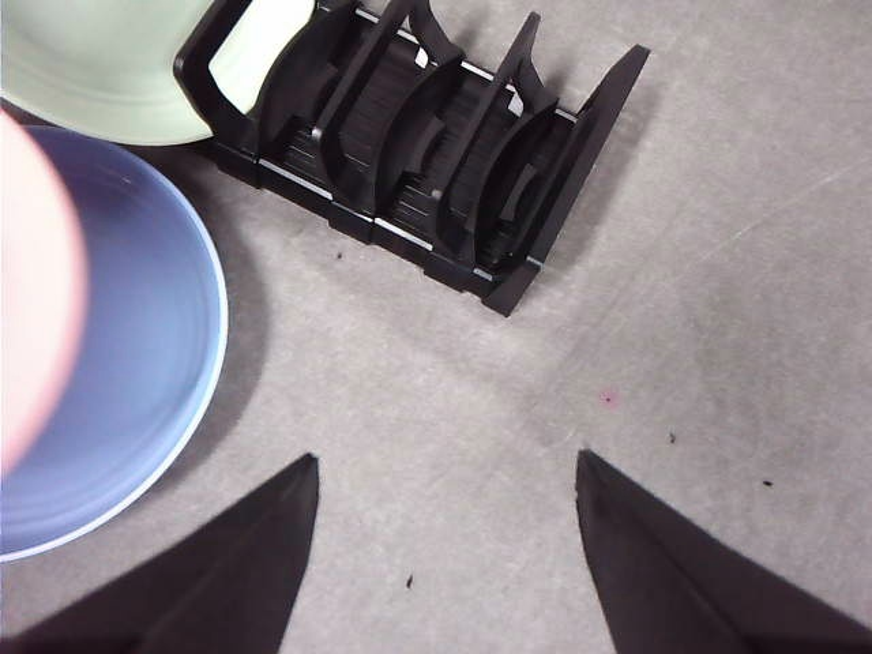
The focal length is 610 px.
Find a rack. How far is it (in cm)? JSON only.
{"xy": [443, 123], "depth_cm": 33.0}
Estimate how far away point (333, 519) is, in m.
0.29
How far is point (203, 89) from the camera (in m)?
0.28
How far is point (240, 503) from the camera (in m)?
0.10
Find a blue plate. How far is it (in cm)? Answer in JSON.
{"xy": [138, 395], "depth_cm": 29.0}
